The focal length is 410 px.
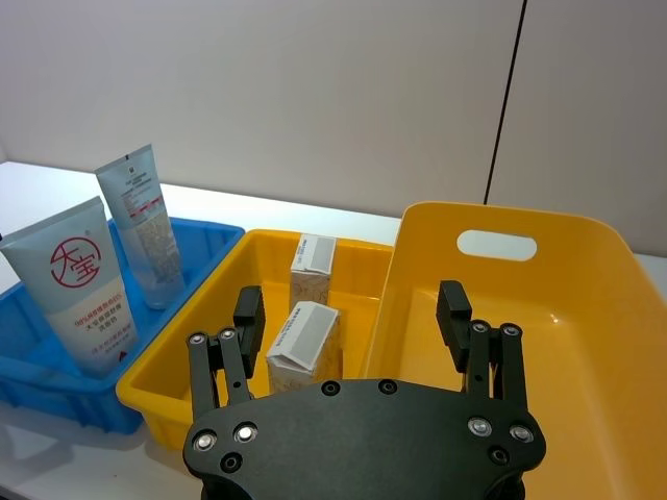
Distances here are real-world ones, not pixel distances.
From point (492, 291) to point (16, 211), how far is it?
2.452 ft

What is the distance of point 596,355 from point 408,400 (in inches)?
13.67

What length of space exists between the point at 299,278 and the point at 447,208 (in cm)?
18.0

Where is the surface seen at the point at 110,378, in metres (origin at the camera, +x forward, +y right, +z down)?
(0.301, -0.166, 0.096)

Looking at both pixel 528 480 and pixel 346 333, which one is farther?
pixel 346 333

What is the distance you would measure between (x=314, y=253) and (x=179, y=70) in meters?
0.435

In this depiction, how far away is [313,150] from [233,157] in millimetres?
146

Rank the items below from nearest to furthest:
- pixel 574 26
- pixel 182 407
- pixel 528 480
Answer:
1. pixel 182 407
2. pixel 528 480
3. pixel 574 26

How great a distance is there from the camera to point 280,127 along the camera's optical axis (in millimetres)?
631

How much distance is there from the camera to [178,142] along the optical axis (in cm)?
70.7

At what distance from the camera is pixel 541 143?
0.529m

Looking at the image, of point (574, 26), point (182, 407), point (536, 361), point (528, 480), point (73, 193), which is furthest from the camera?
point (73, 193)

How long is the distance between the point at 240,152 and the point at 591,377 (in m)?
0.572

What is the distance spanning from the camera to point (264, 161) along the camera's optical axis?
67.7 centimetres

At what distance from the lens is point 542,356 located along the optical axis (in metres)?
0.409

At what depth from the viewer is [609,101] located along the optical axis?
1.572ft

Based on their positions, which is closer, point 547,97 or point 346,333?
point 346,333

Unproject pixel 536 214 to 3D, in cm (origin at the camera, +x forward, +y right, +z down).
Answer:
(41.5, 20.5, -3.6)

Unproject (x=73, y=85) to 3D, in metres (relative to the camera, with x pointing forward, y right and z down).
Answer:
(0.703, -0.455, -0.283)

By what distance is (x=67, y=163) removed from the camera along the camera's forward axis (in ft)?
2.685

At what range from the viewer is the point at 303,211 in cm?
67.0

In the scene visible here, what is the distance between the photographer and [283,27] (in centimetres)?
54.2

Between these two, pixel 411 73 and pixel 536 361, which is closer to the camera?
pixel 536 361
